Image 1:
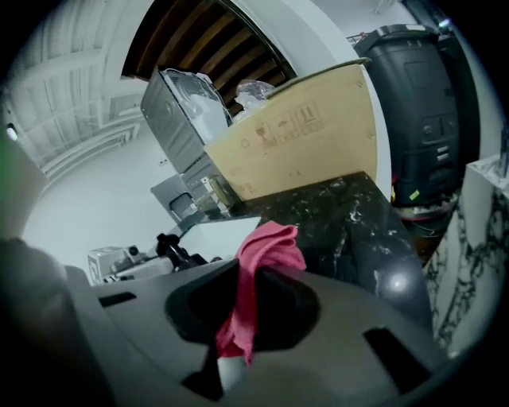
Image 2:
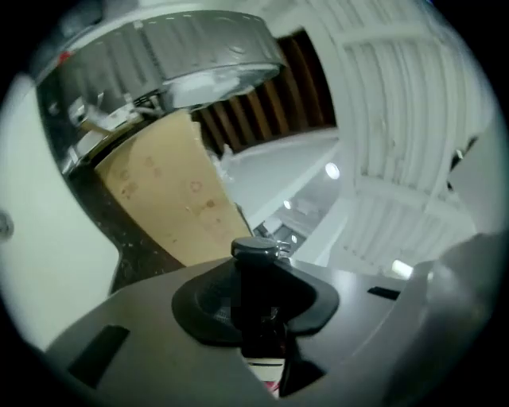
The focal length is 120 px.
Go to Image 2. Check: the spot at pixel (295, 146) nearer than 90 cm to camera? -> no
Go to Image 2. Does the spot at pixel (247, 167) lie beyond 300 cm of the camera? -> no
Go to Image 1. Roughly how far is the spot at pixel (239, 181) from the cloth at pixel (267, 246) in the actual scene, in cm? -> approximately 37.3 cm
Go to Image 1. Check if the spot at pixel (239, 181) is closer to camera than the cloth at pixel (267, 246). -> no
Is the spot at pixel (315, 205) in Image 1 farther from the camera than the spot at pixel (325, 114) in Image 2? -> no
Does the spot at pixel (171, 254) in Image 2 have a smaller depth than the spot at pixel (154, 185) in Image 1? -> yes
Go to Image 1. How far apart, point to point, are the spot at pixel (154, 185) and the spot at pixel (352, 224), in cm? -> approximately 264.6 cm
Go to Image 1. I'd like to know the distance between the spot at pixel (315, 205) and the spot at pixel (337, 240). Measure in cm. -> approximately 11.0 cm
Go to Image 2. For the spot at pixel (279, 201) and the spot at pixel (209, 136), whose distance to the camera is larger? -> the spot at pixel (209, 136)
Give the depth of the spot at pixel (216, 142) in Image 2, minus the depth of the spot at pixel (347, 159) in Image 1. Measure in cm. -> 164.9 cm
